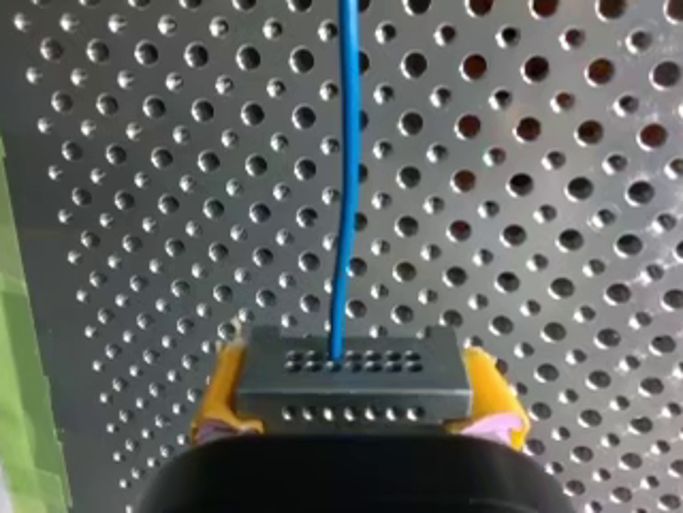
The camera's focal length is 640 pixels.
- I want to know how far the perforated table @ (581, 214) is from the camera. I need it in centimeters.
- 23 centimeters
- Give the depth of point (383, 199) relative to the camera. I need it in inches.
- 10 inches
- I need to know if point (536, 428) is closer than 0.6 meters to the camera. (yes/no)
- yes
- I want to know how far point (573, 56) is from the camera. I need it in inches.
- 8 inches
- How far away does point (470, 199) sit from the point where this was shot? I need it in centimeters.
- 24 centimeters
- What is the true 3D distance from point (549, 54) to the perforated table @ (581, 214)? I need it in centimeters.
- 6 centimeters
